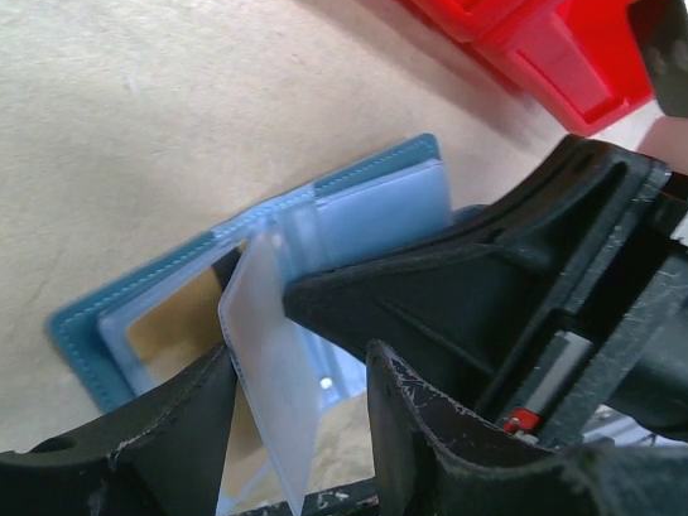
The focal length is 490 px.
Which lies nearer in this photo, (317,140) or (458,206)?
(317,140)

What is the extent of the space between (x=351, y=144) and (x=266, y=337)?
0.287ft

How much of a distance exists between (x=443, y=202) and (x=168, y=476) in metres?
0.148

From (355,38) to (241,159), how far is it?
69 mm

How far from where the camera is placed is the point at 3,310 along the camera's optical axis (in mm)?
130

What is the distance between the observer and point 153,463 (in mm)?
71

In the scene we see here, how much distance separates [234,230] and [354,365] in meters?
0.085

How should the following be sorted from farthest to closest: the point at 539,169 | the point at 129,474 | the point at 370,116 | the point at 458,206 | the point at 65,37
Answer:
the point at 458,206 → the point at 370,116 → the point at 539,169 → the point at 65,37 → the point at 129,474

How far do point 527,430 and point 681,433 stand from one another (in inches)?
1.97

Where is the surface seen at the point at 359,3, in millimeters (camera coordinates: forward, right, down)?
(191, 6, -98)

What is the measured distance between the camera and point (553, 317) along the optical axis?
148mm

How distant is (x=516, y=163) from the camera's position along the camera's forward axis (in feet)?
0.955

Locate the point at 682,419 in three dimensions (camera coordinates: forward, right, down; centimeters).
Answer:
(15.3, 10.5, 5.0)

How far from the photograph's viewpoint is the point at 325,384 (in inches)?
8.51

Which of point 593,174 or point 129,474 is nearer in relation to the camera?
point 129,474

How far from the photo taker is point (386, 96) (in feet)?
0.690

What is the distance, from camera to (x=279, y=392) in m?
0.168

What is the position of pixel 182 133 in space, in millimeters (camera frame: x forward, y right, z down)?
(154, -51, -40)

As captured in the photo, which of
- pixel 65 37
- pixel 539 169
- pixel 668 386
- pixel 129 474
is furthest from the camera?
pixel 539 169

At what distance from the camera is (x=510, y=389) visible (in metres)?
0.154

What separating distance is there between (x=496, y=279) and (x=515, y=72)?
107 mm

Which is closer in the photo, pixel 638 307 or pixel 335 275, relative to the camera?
pixel 638 307

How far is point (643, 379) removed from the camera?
5.86 inches
